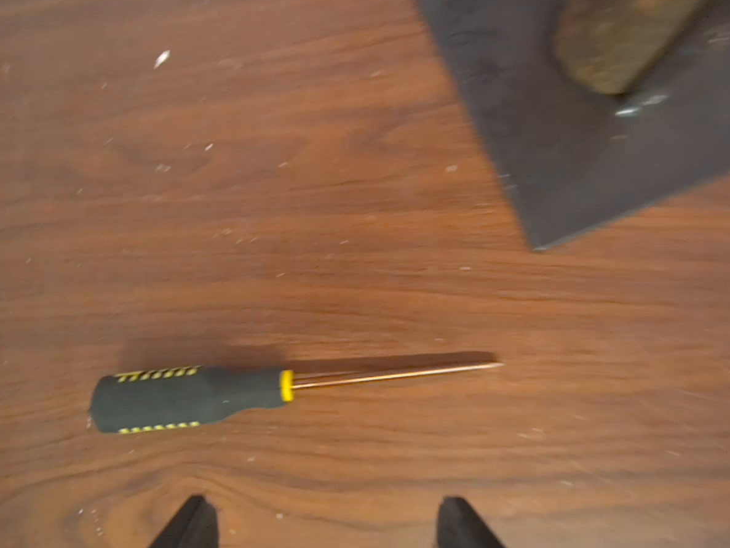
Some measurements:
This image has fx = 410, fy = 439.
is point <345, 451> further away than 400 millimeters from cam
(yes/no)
no
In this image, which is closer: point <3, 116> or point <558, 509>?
point <558, 509>
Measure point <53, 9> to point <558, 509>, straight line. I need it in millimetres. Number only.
391
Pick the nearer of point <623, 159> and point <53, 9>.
point <623, 159>
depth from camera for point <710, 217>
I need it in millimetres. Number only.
208
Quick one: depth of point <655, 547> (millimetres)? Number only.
189
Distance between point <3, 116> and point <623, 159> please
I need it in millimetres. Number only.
355
